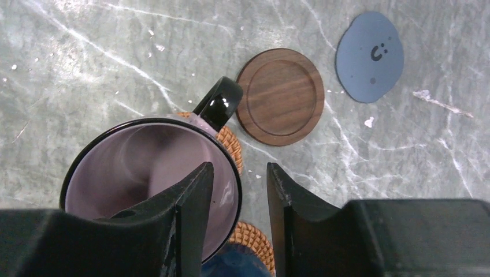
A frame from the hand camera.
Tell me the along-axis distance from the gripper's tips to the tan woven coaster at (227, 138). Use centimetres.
6.2

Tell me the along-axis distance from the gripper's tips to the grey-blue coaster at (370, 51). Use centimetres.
15.1

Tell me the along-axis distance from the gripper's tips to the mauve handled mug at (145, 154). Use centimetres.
2.6

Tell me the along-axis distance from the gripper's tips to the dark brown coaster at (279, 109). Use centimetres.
8.9

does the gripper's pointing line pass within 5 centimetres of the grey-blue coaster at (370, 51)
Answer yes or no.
No

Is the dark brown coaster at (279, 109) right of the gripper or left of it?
right

